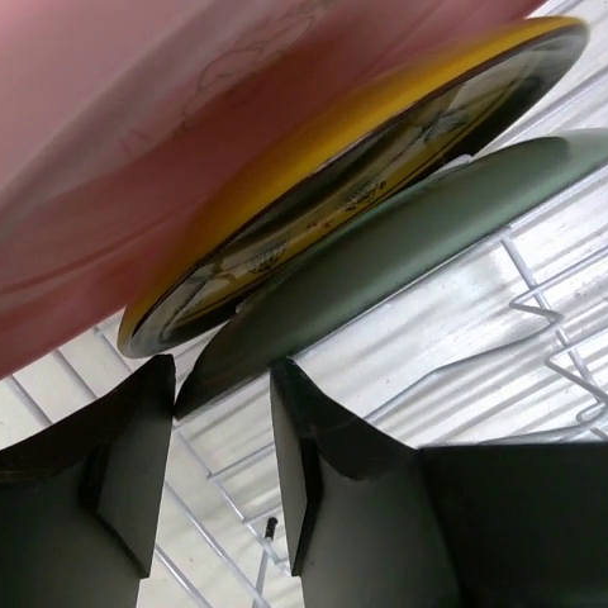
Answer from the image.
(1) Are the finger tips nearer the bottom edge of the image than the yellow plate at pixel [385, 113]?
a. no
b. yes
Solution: b
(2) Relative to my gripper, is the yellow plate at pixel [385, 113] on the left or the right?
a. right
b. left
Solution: a
